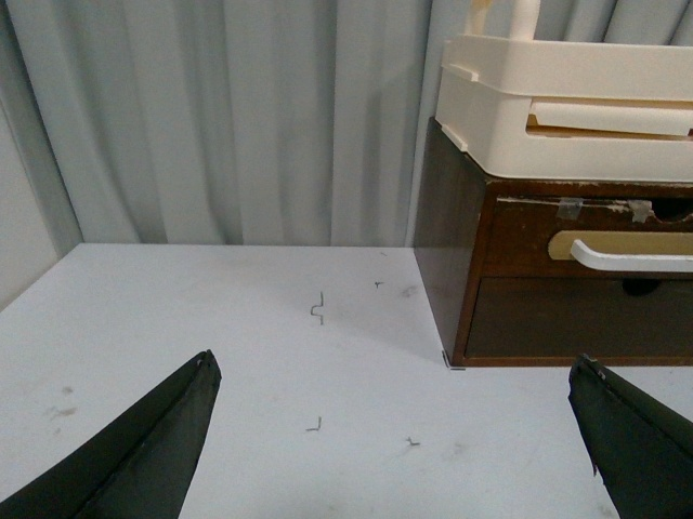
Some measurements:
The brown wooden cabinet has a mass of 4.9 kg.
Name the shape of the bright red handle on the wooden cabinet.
The handle is white, not red.

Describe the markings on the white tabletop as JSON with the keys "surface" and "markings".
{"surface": "white tabletop", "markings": "small dark angular lines and faint smudges"}

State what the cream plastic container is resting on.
The cream plastic container is resting on top of the brown wooden cabinet.

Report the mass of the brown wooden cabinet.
The brown wooden cabinet has a mass of 4.9 kg.

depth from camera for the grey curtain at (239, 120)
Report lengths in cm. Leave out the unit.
57.6

